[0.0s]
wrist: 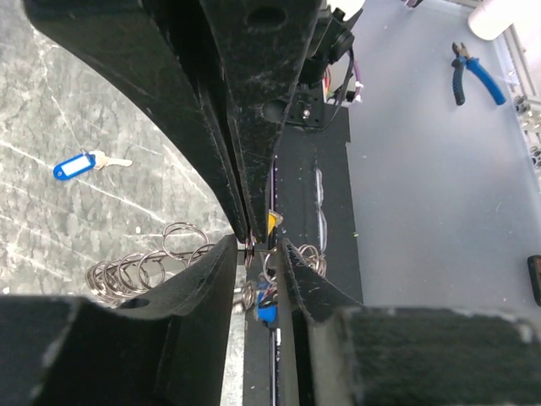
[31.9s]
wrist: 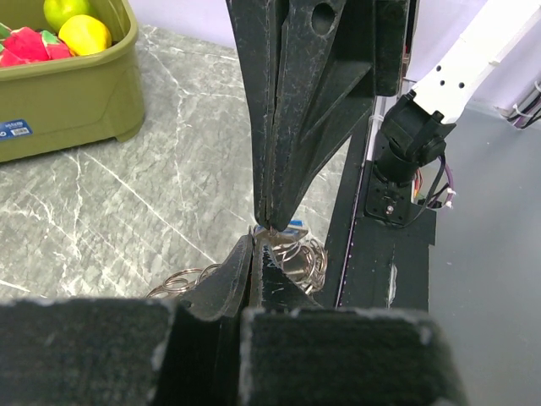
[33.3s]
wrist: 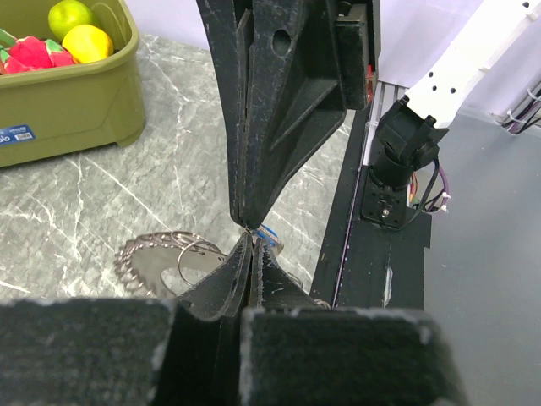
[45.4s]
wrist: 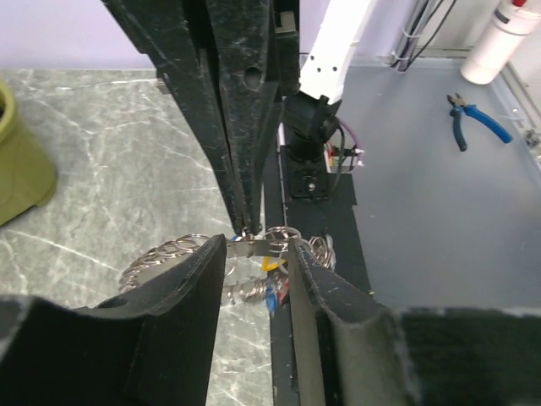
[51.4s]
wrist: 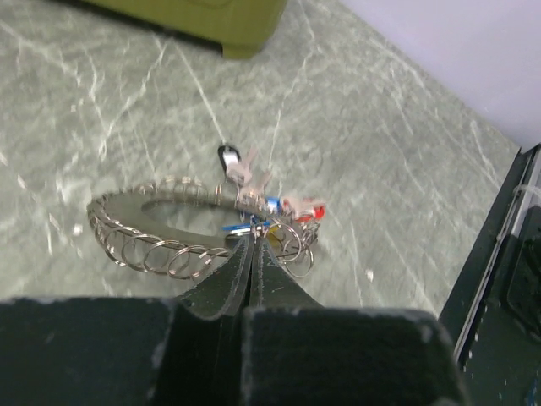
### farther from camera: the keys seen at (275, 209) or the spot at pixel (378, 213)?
spot at pixel (378, 213)

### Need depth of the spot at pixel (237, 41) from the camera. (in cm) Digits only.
38.0

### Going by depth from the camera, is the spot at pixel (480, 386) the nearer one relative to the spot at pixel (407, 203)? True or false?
true

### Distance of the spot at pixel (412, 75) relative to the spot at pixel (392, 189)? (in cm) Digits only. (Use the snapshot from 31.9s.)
33.2

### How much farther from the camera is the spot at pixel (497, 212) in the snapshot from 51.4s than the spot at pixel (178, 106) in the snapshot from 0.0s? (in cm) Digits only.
34.1

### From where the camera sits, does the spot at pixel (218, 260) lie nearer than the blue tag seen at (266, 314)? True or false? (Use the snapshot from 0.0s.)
true

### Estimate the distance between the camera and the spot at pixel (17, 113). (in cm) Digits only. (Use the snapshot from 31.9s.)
41.4

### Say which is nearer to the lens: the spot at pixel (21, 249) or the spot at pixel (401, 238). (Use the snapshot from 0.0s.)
spot at pixel (21, 249)

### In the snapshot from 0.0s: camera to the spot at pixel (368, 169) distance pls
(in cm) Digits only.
50.9

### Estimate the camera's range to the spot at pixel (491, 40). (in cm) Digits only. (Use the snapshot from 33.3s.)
37.2

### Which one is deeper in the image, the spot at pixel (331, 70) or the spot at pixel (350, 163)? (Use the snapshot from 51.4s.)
spot at pixel (331, 70)

